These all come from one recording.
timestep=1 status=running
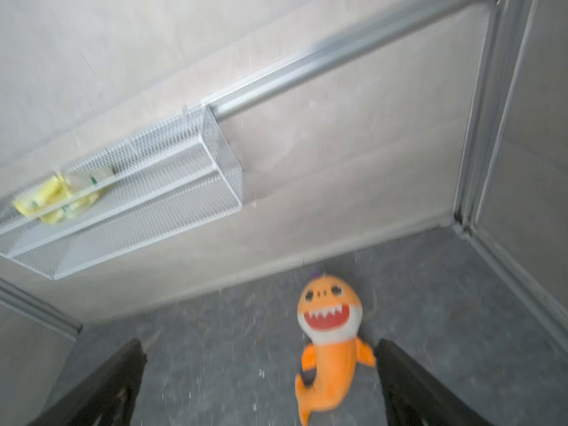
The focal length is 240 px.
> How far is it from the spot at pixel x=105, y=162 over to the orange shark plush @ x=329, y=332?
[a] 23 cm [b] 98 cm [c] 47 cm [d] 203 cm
[c] 47 cm
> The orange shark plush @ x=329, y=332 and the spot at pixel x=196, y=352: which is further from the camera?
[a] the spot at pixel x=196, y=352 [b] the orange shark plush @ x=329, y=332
[a] the spot at pixel x=196, y=352
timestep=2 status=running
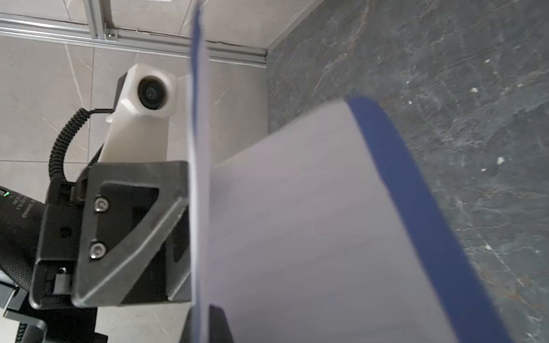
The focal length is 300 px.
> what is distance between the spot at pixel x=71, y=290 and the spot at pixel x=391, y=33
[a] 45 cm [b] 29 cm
[a] 45 cm
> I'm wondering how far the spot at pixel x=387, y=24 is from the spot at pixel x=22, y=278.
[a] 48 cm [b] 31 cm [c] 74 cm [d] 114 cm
[a] 48 cm
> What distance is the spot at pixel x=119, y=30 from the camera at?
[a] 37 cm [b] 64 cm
[b] 64 cm
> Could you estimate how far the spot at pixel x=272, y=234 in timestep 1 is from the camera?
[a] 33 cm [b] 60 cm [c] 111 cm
[b] 60 cm
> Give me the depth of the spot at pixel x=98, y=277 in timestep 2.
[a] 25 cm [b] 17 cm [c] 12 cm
[c] 12 cm
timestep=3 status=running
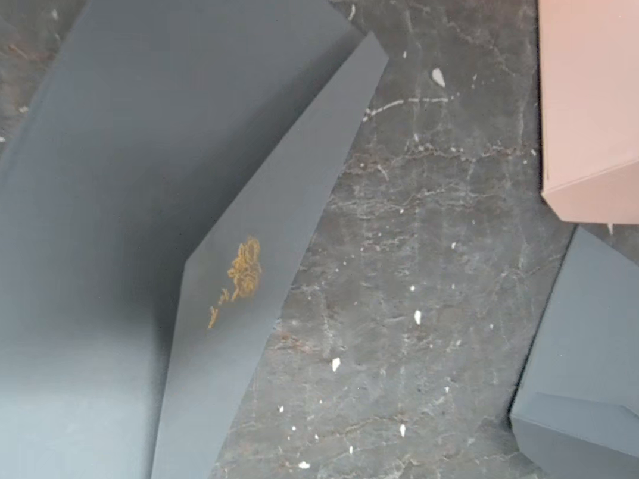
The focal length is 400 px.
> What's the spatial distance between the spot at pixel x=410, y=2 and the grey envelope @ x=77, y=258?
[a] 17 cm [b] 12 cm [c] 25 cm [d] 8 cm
[a] 17 cm
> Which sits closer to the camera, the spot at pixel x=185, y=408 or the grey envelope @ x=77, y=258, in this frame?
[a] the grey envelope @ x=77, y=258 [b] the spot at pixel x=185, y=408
[a] the grey envelope @ x=77, y=258
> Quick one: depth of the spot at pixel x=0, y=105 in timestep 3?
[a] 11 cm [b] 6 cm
[a] 11 cm
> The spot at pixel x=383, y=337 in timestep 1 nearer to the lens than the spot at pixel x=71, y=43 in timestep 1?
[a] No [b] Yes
[a] No
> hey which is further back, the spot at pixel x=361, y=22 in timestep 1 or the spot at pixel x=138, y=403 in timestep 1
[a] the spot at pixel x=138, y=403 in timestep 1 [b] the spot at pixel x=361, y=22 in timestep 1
[a] the spot at pixel x=138, y=403 in timestep 1
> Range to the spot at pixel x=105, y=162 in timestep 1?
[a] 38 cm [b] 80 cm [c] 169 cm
[a] 38 cm
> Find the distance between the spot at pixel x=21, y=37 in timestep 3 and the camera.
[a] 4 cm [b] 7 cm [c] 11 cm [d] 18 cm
[c] 11 cm
